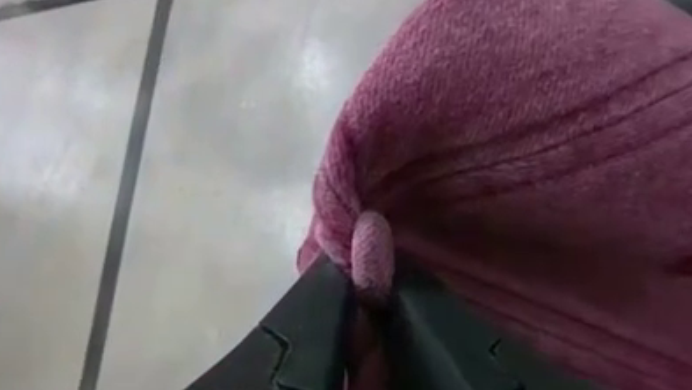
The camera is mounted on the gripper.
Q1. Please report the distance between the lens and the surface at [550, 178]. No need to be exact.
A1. 0.1 meters

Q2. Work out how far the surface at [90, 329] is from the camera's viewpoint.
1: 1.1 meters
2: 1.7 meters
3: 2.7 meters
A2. 2

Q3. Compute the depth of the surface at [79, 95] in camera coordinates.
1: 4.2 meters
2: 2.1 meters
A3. 2

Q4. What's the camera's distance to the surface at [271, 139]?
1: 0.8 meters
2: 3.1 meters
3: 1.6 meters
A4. 3

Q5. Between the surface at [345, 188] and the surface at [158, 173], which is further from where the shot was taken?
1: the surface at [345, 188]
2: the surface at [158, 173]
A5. 2

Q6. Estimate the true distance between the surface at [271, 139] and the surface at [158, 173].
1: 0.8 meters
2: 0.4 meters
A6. 2

